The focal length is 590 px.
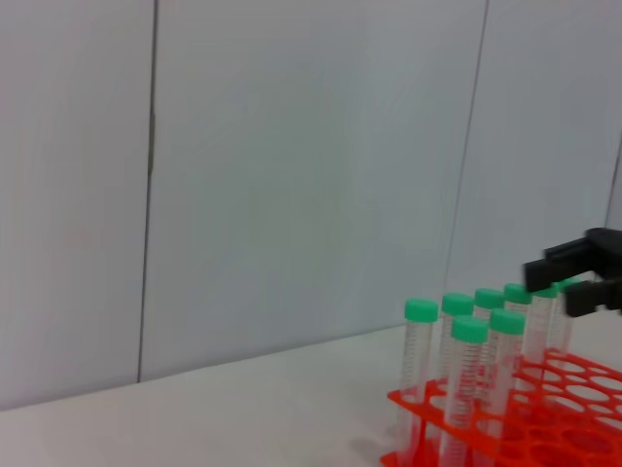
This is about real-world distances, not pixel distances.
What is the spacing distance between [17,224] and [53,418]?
0.14 meters

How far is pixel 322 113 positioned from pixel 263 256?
0.15m

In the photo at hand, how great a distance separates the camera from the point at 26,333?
0.45 metres

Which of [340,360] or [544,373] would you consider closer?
[544,373]

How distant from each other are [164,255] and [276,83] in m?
0.18

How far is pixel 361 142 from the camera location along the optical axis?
600 millimetres

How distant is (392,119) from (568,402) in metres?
0.32

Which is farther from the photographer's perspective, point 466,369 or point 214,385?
point 214,385

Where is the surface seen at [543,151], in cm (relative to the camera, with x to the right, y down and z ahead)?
(31.7, -11.3, 79.2)

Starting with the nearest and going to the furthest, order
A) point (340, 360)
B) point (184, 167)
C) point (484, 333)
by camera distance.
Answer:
point (484, 333) < point (184, 167) < point (340, 360)

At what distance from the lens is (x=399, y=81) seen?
0.61m

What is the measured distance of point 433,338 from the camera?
0.67 metres

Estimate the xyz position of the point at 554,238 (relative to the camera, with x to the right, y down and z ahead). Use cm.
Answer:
(35.9, 0.4, 85.8)

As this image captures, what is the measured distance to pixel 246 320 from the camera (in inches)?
22.22

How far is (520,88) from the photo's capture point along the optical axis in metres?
0.73

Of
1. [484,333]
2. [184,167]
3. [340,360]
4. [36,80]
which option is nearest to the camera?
[484,333]

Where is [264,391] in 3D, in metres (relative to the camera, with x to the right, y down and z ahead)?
(-0.033, 0.131, 0.499)

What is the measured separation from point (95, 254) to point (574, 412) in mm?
363

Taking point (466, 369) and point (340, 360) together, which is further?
point (340, 360)

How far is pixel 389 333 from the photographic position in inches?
26.38

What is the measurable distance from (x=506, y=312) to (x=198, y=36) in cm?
31.3

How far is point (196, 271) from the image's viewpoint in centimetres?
52.1

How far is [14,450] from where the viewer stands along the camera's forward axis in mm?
384
